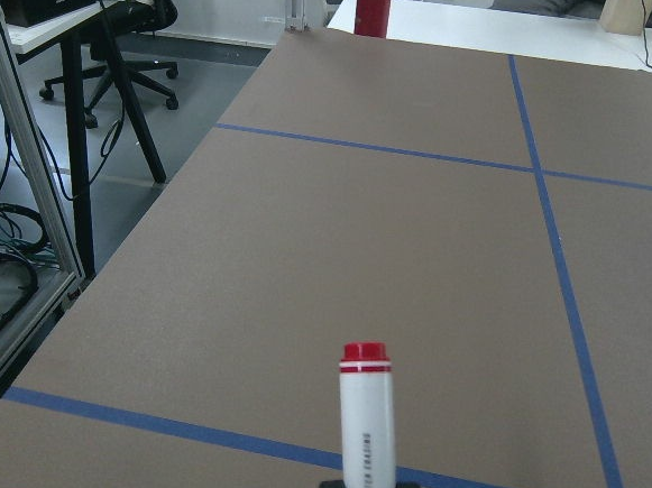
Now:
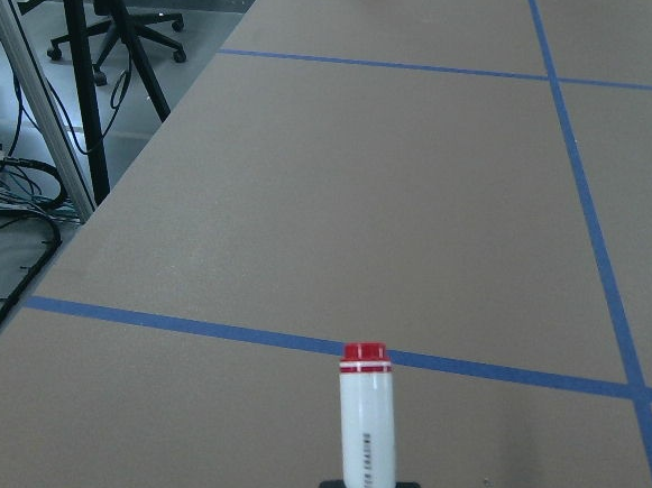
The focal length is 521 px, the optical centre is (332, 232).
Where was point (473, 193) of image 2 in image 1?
[460, 289]
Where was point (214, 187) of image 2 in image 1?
[205, 272]
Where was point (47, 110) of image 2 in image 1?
[37, 159]
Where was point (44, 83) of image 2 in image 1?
[35, 132]
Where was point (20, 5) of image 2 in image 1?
[18, 56]
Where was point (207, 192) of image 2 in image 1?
[196, 277]
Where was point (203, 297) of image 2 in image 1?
[188, 395]
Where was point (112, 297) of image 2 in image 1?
[94, 392]
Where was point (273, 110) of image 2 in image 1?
[266, 191]
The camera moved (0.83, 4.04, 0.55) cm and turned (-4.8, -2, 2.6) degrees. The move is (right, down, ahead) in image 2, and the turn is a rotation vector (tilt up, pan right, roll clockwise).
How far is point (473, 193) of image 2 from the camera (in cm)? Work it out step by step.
Match in image 1: (460, 289)
Lens distortion: small
With the camera's turn undone = (460, 289) rotated by (4.8, 2, -2.6) degrees = (480, 239)
Shift in y = 239 - 193 = 46 px
Pixels from centre = 239 - 232 = 7 px
Depth = (focal length * move down - pixels from centre * move ahead) / shift = (521 * 4.04 - 7 * 0.55) / 46 = (2104.84 - 3.85) / 46 = 2100.99 / 46 = 45.7 cm
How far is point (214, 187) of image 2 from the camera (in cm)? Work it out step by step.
Match in image 1: (205, 272)
Lens distortion: small
With the camera's turn undone = (205, 272) rotated by (4.8, 2, -2.6) degrees = (225, 233)
Shift in y = 233 - 187 = 46 px
Pixels from centre = 233 - 232 = 1 px
Depth = (focal length * move down - pixels from centre * move ahead) / shift = (521 * 4.04 - 1 * 0.55) / 46 = (2104.84 - 0.55) / 46 = 2104.29 / 46 = 45.7 cm
